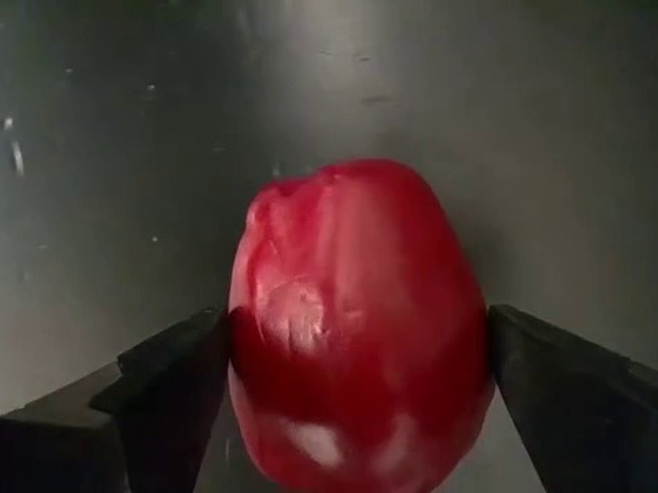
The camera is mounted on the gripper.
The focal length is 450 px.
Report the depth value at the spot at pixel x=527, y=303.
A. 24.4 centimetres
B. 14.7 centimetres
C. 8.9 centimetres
B
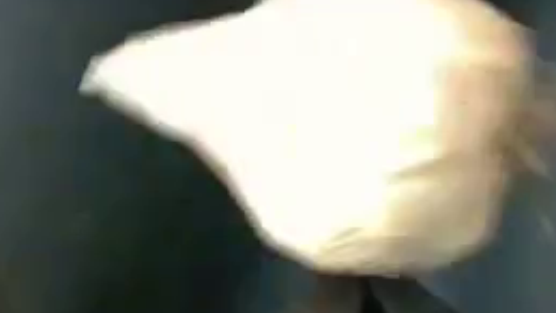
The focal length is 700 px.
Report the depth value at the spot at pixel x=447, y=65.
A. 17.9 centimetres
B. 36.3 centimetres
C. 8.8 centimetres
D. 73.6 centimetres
C
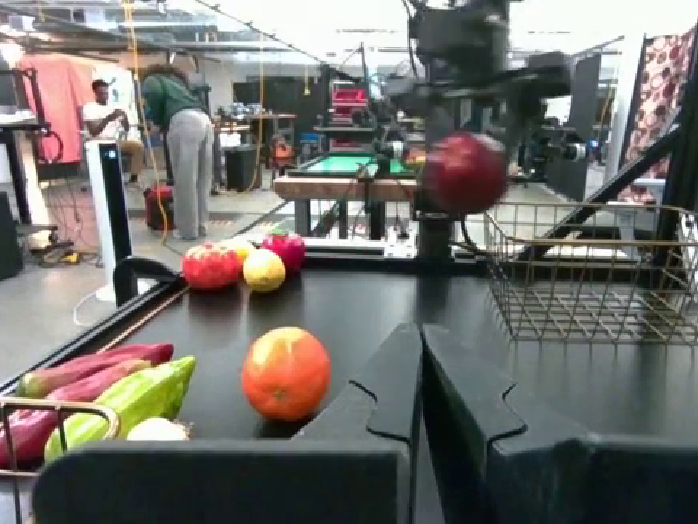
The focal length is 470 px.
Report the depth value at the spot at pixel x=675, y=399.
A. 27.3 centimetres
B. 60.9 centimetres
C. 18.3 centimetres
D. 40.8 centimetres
D
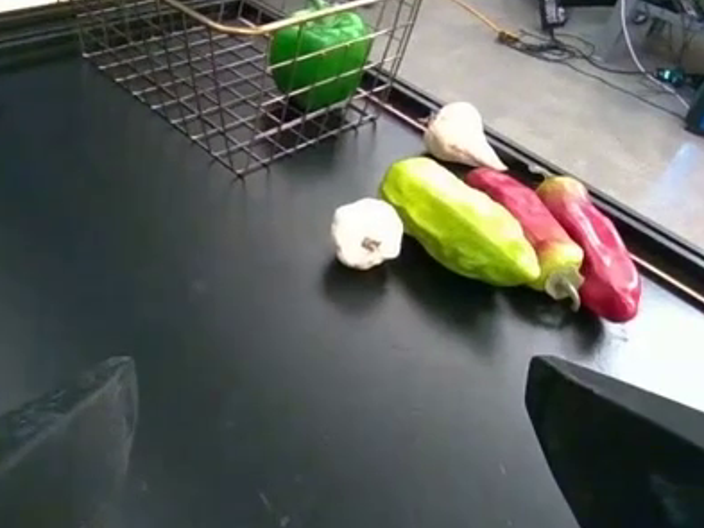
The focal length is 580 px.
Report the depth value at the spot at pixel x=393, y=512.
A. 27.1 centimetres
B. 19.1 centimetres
A
